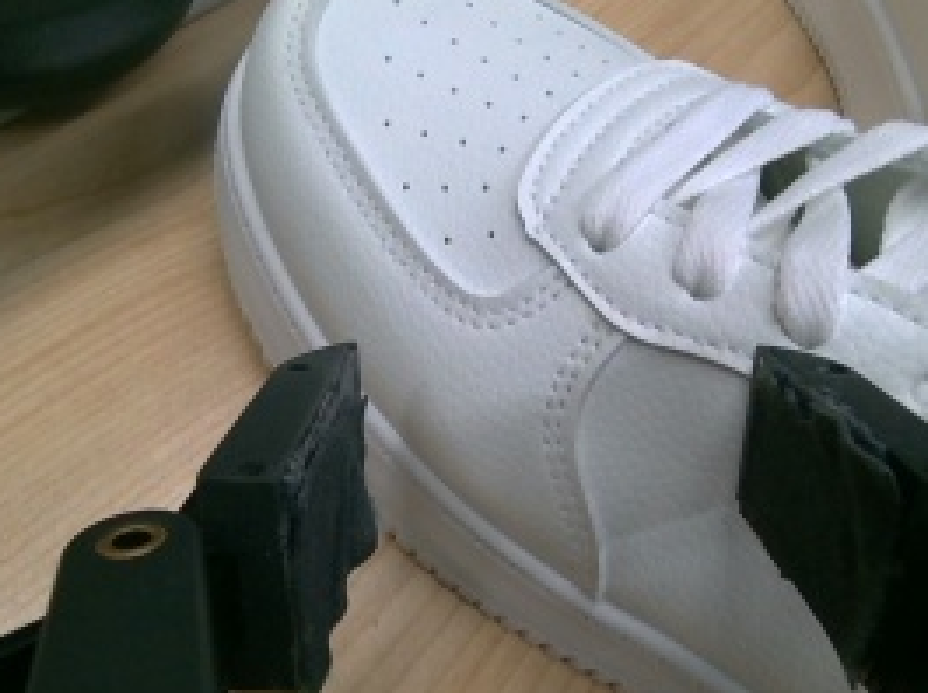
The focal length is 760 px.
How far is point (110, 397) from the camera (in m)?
0.15
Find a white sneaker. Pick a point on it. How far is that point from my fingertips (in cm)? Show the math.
Where the fingertips would meet: pixel (547, 405), depth ≈ 11.2 cm
White sneaker: pixel (499, 215), depth ≈ 12.4 cm
Ahead = object depth − fingertip depth = 12.4 − 11.2 = 1.2 cm
Right of the fingertips ≈ -0.7 cm
Down from the fingertips ≈ -3.1 cm
Straight-line distance = √(ahead² + right² + down²) = √(1.2² + (-0.7)² + (-3.1)²) = 3.4 cm
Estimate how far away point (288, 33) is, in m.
0.14
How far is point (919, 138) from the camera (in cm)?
11.0
